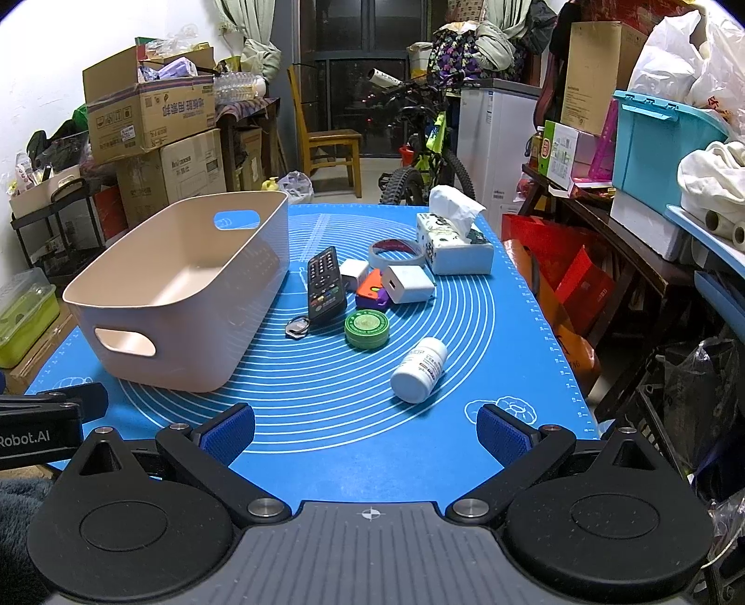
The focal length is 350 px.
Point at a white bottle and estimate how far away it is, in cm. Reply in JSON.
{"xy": [415, 379], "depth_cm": 29.7}
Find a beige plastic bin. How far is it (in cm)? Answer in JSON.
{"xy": [169, 309], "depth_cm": 24.2}
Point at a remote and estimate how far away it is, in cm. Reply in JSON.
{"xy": [327, 297], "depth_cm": 40.8}
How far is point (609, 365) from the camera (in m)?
0.784
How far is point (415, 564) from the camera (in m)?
0.044
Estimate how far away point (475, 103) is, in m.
1.469
